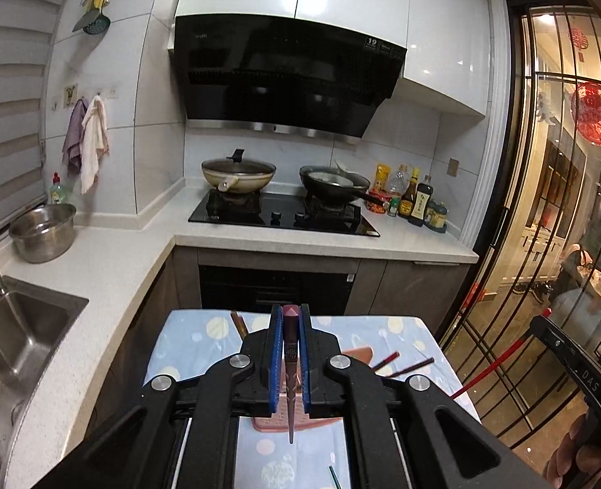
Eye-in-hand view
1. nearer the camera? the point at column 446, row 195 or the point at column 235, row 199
The point at column 235, row 199
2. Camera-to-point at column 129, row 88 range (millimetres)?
~549 millimetres
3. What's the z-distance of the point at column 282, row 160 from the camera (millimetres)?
~1298 millimetres
